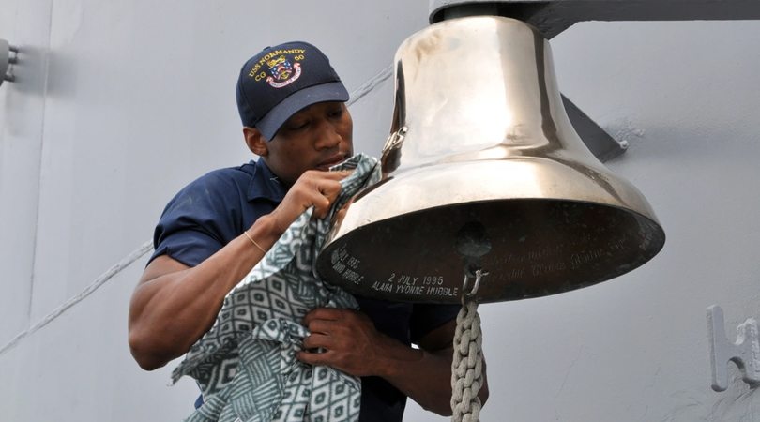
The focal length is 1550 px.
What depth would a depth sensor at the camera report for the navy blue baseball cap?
2.75 meters
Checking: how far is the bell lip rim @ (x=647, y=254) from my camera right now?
2.25 meters
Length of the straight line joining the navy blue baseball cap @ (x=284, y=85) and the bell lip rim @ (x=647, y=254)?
0.80 meters
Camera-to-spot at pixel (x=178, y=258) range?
2.52 meters
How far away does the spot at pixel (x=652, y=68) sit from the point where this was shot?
2.95 meters
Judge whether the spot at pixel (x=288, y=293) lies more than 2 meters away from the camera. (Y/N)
Y
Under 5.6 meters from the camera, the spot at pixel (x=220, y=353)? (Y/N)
Y
